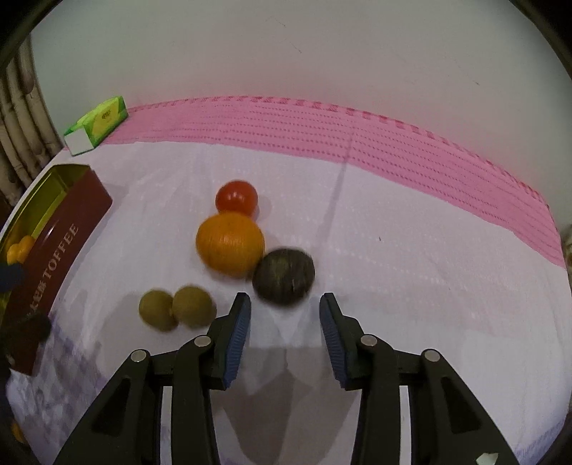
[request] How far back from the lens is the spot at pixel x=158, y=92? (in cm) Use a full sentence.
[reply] From the viewpoint of this photo, the spot at pixel x=158, y=92 is 33.0 cm away.
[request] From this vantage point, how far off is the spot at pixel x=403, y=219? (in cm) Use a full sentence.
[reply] The depth at the spot at pixel x=403, y=219 is 16.4 cm.
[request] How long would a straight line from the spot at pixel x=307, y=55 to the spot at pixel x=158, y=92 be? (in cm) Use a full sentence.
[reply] The direct distance between the spot at pixel x=307, y=55 and the spot at pixel x=158, y=92 works out to 32.0 cm.
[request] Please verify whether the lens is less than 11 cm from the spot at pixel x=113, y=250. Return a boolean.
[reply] False
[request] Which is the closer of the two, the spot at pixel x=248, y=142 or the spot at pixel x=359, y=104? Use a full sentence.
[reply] In this photo, of the spot at pixel x=248, y=142 and the spot at pixel x=359, y=104, the one closer to the camera is the spot at pixel x=248, y=142.
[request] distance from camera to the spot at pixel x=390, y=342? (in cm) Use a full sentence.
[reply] From the viewpoint of this photo, the spot at pixel x=390, y=342 is 11.2 cm away.
